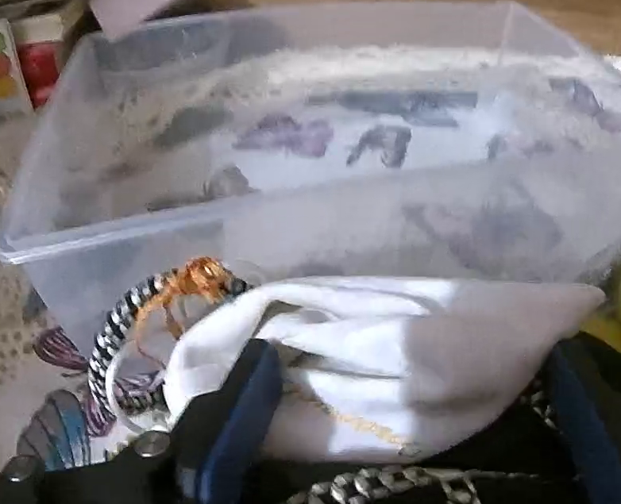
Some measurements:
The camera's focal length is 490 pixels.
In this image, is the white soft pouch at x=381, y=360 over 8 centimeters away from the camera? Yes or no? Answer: Yes
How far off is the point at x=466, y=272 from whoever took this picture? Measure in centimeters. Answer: 17.6 centimeters
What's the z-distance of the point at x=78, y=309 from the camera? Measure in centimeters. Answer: 13.9 centimeters
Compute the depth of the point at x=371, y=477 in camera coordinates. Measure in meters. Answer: 0.093 meters
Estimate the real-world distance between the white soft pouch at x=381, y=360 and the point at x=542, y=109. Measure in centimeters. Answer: 22.5 centimeters
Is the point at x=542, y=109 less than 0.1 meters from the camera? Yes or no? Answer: No
